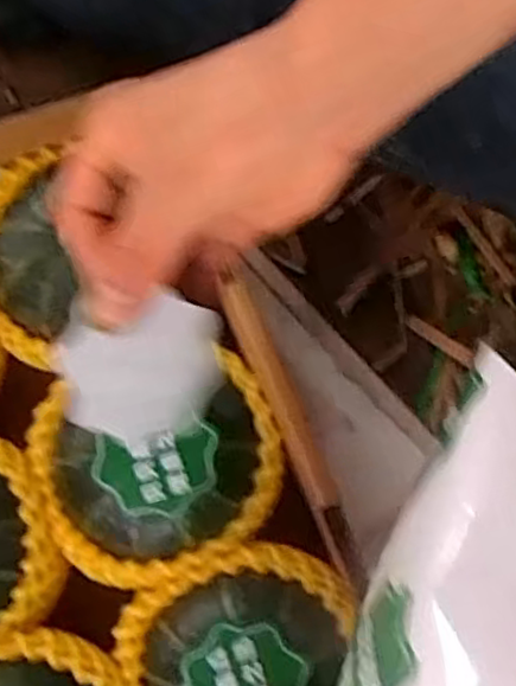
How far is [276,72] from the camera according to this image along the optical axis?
0.255 m

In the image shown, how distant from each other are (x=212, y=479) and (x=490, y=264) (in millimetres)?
286

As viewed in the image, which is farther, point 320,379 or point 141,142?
point 320,379

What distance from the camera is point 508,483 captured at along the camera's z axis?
234 millimetres

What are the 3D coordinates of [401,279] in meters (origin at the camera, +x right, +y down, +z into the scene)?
(0.101, -0.045, 0.550)

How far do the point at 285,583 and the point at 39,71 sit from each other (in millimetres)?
429

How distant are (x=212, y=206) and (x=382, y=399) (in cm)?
21.7

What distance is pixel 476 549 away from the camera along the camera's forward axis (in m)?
0.224

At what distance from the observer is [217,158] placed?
259 millimetres

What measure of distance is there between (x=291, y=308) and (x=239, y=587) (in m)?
0.159

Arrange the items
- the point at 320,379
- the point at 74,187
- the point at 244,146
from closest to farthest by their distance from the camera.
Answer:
the point at 244,146 < the point at 74,187 < the point at 320,379

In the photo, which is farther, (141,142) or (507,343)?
(507,343)

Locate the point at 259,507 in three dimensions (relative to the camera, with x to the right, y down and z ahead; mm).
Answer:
(1, 80, 380)

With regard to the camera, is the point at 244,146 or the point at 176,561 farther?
the point at 176,561

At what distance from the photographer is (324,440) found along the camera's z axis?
0.441 metres

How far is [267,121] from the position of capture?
25.7 centimetres

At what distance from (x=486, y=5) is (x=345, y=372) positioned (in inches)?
8.87

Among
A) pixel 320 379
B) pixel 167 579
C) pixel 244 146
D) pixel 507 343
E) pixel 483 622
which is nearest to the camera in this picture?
pixel 483 622

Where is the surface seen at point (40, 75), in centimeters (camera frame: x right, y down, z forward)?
(-16.3, -20.1, 59.8)

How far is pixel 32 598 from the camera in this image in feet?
1.220

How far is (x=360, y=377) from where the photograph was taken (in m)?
0.450

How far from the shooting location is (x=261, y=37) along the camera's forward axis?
264 millimetres

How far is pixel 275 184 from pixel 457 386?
0.300m
